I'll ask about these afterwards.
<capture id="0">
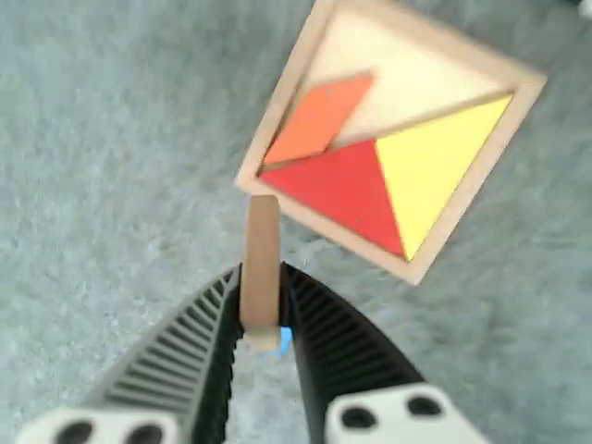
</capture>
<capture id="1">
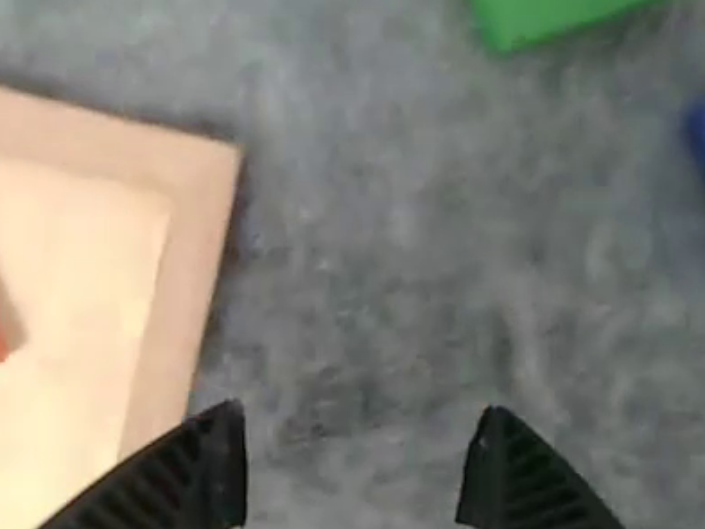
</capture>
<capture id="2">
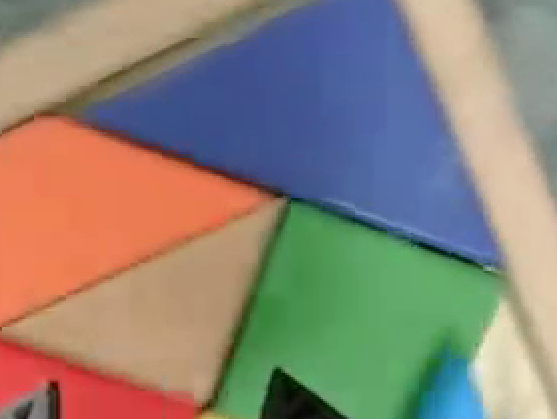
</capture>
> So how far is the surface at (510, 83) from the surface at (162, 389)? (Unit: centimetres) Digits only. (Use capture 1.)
8.6
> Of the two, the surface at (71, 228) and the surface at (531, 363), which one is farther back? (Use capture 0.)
surface at (71, 228)
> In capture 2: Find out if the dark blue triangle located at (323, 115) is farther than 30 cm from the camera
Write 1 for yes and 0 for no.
0
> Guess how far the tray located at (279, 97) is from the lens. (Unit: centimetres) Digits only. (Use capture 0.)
23.5
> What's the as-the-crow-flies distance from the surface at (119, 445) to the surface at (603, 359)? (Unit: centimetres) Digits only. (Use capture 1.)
9.3
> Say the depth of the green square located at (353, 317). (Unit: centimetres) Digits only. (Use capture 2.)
14.2
